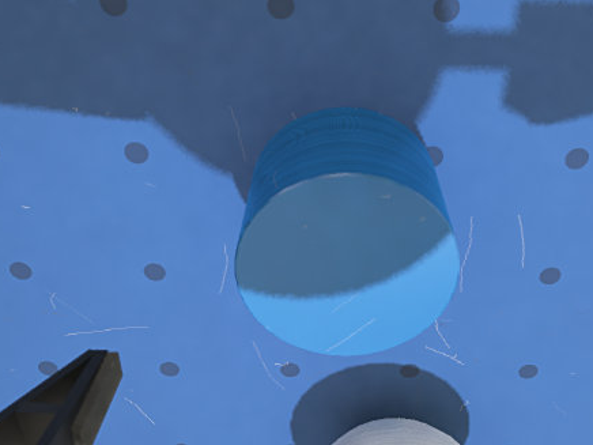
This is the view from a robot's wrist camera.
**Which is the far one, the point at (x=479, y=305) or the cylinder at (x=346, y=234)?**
the point at (x=479, y=305)

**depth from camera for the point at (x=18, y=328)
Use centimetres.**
22.7 cm

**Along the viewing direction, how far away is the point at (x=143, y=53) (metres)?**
0.173 m

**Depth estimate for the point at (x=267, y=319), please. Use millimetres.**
168 mm

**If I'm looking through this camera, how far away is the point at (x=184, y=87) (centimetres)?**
17.8 cm

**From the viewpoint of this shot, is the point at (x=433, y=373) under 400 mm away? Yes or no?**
yes

